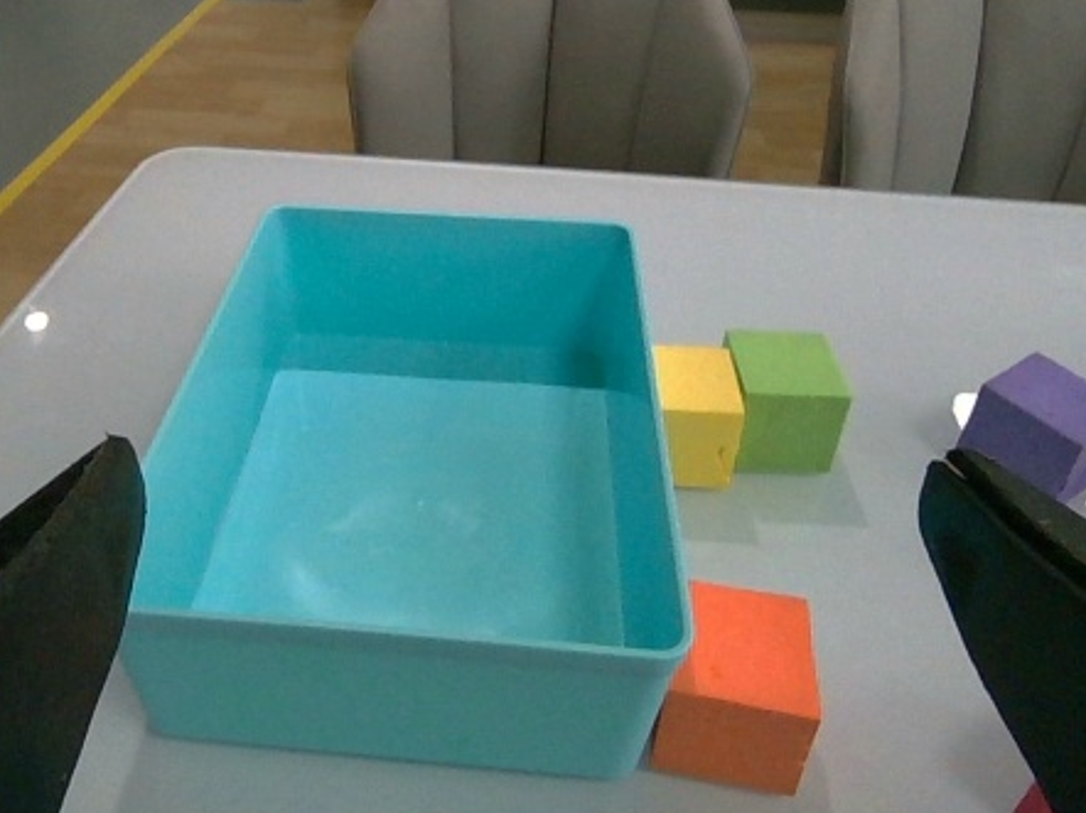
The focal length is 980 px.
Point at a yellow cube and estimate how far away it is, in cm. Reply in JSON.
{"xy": [701, 413], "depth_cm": 53.7}
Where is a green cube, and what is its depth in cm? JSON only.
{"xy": [787, 396], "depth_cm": 54.4}
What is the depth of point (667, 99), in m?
1.02
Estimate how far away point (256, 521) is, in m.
0.55
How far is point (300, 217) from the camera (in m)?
0.63
